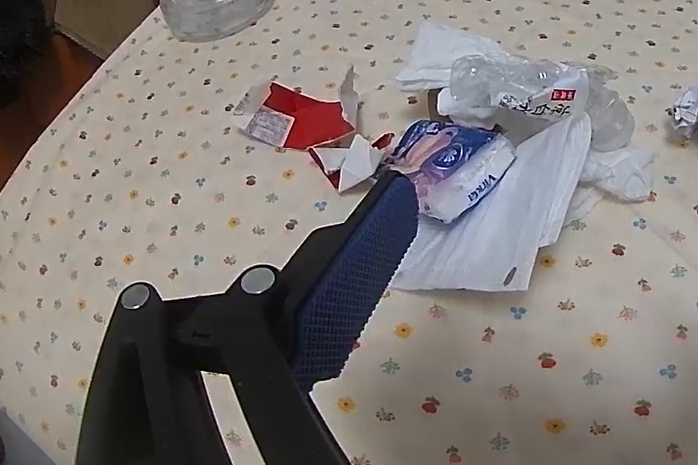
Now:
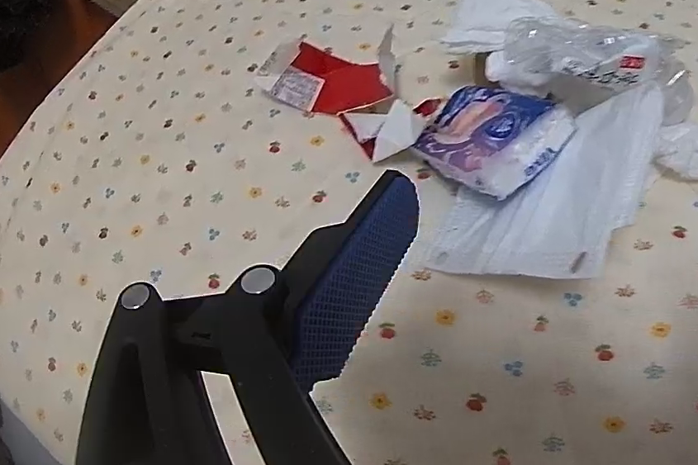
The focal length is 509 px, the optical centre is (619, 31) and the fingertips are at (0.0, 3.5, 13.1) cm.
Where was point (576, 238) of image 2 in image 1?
[508, 256]
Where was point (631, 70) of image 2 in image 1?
[562, 102]
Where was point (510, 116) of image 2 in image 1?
[455, 147]
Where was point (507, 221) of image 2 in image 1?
[454, 242]
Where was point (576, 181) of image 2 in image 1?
[513, 205]
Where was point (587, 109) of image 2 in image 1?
[527, 139]
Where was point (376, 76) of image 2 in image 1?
[338, 113]
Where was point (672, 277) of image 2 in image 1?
[611, 291]
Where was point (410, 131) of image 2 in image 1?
[369, 163]
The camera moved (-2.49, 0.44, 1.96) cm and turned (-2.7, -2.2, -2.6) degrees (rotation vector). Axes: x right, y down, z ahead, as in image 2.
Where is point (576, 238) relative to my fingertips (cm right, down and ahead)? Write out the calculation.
In image 1: (508, 256)
Lens distortion: too large to triangulate
Depth by eye ≈ 17.4 cm
Right of the camera ≈ -1.6 cm
Down from the camera ≈ 7.5 cm
From the fingertips = (right, down, depth) − fingertips = (-1.6, 7.5, 17.4) − (0.0, 3.5, 13.1) = (-1.6, 4.0, 4.3) cm
Would the fingertips close on that exact spot? no
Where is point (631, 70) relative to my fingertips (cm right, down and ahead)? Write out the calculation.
In image 1: (562, 102)
Lens distortion: small
Without the rotation = (562, 102) rotated by (2.7, 2.2, 2.6) degrees = (579, 75)
Disparity in x = 579 − 631 = -52 px
Pixels from centre = 579 − 619 = -40 px
Depth = (focal length × move right − pixels from centre × move ahead) / disparity = (509 × (-2.49) − (-40) × 1.96) / (-52) = (-1267.41 − (-78.4)) / (-52) = -1189.01 / (-52) = 22.9 cm
Right of the camera = (x − centre x) × depth / focal length = (631 − 619) × 22.9 / 509 = 0.5 cm
Down from the camera = (y − centre y) × depth / focal length = (70 − 31) × 22.9 / 509 = 1.8 cm
From the fingertips = (right, down, depth) − fingertips = (0.5, 1.8, 22.9) − (0.0, 3.5, 13.1) = (0.5, -1.7, 9.8) cm
Would the fingertips close on that exact spot? no
